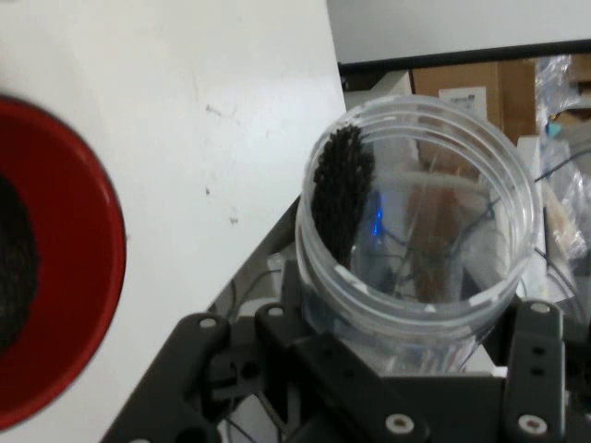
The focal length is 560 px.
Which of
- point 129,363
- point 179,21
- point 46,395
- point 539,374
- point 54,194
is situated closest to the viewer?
point 539,374

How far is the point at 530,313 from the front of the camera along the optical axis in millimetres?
149

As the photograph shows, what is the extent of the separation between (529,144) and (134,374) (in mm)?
828

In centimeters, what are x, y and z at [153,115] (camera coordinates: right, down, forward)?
(-10.9, -8.1, 42.9)

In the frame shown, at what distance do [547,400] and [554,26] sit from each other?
0.749 meters

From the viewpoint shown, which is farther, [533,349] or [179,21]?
[179,21]

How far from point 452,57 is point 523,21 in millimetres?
104

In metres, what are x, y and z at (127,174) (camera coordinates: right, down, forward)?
(-0.123, -0.034, 0.409)

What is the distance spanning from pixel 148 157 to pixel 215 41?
133 millimetres

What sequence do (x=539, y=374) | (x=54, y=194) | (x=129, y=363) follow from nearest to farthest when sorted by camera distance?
1. (x=539, y=374)
2. (x=54, y=194)
3. (x=129, y=363)

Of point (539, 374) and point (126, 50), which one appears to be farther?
point (126, 50)

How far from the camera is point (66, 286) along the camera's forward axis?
12.93 inches

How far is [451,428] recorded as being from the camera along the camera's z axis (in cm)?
10.2

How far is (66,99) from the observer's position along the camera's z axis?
0.361 meters

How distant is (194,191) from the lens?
473 millimetres

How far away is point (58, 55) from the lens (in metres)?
0.355

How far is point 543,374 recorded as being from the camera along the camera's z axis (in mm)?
114

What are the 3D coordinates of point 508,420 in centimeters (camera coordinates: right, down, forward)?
(3.7, 3.5, 9.8)

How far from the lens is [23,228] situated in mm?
323

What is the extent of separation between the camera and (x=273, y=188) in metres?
0.582

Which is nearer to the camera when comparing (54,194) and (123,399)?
(54,194)

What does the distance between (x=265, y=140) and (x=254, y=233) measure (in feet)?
0.312

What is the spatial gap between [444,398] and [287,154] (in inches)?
19.88
